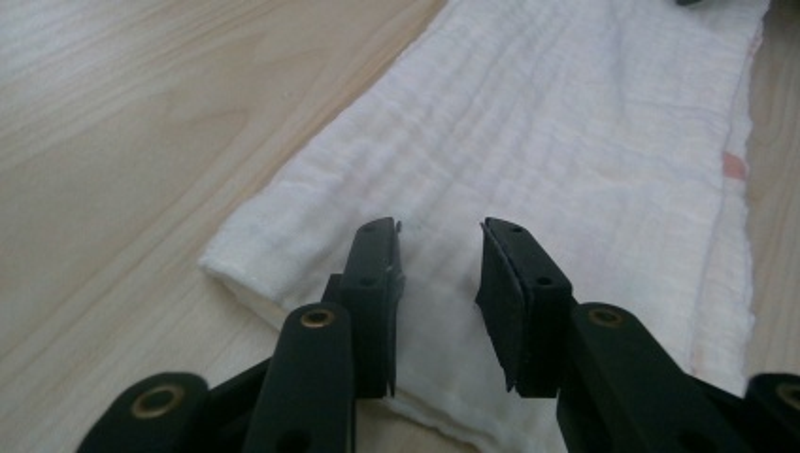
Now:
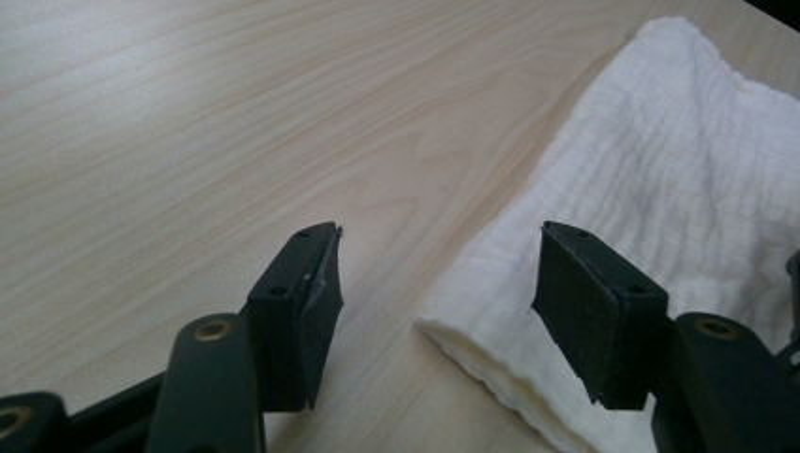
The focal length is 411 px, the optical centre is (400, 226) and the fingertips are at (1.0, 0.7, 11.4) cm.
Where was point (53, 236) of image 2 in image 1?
out of view
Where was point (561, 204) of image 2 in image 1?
[410, 104]
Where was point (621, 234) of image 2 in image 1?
[499, 136]
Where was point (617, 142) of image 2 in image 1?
[497, 24]
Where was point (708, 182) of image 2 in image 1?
[617, 68]
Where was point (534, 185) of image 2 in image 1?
[377, 82]
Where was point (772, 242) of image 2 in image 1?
[689, 131]
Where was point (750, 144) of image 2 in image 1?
[672, 23]
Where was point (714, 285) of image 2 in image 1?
[615, 188]
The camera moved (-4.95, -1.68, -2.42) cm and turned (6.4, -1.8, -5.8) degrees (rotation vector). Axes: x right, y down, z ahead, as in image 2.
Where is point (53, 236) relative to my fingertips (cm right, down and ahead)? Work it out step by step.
In image 1: out of view, so can't triangulate
Depth by eye ≈ 12.5 cm
Right of the camera = (x - centre x) × depth / focal length = (53 - 400) × 12.5 / 411 = -10.6 cm
Down from the camera = (y - centre y) × depth / focal length = (236 - 226) × 12.5 / 411 = 0.3 cm
Offset = (right, down, depth) - fingertips = (-10.6, 0.3, 12.5) - (1.0, 0.7, 11.4) = (-11.6, -0.4, 1.1) cm
If I closed now, would that point be between the fingertips? no
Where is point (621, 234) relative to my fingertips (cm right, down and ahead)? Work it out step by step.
In image 1: (499, 136)
Lens distortion: small
Without the rotation = (499, 136) rotated by (-6.4, 1.8, 5.8) degrees = (517, 193)
Parallax in x = 517 - 621 = -104 px
Pixels from centre = 517 - 400 = 117 px
Depth = (focal length × move right - pixels from centre × move ahead) / parallax = (411 × (-4.95) - 117 × (-2.42)) / (-104) = (-2034.45 - (-283.14)) / (-104) = -1751.31 / (-104) = 16.8 cm
Right of the camera = (x - centre x) × depth / focal length = (621 - 400) × 16.8 / 411 = 9.0 cm
Down from the camera = (y - centre y) × depth / focal length = (234 - 226) × 16.8 / 411 = 0.3 cm
Offset = (right, down, depth) - fingertips = (9.0, 0.3, 16.8) - (1.0, 0.7, 11.4) = (8.0, -0.4, 5.4) cm
If I closed now, would that point be between the fingertips? no
